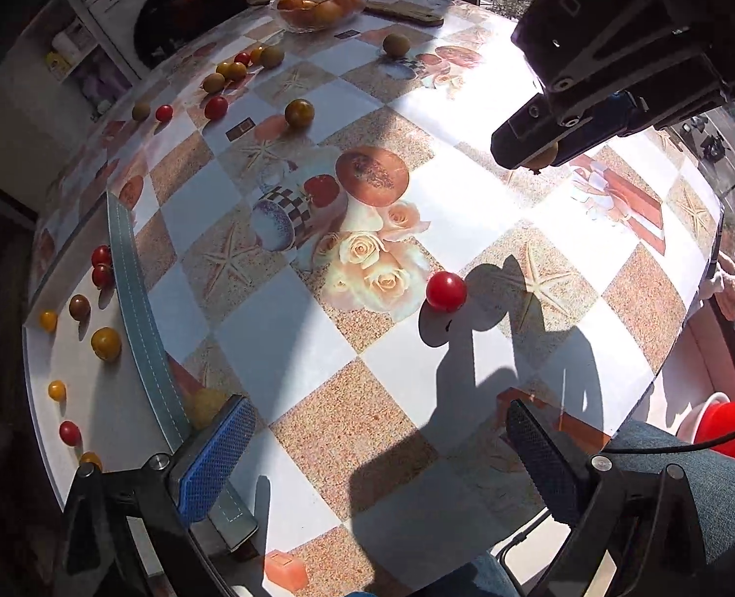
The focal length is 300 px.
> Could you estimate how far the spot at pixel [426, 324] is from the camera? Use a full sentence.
The photo places the spot at pixel [426, 324] at a depth of 151 millimetres.
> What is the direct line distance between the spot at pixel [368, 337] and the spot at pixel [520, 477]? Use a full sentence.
The vector from the spot at pixel [368, 337] to the spot at pixel [520, 477] has a length of 109 millimetres.
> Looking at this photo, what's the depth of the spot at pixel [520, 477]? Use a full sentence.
The distance from the camera to the spot at pixel [520, 477] comes out to 119 millimetres.
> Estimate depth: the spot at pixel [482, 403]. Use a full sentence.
The depth at the spot at pixel [482, 403] is 135 millimetres.
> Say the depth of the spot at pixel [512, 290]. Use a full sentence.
The photo places the spot at pixel [512, 290] at a depth of 149 millimetres.
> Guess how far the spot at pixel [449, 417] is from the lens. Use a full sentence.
The photo places the spot at pixel [449, 417] at a depth of 136 millimetres.
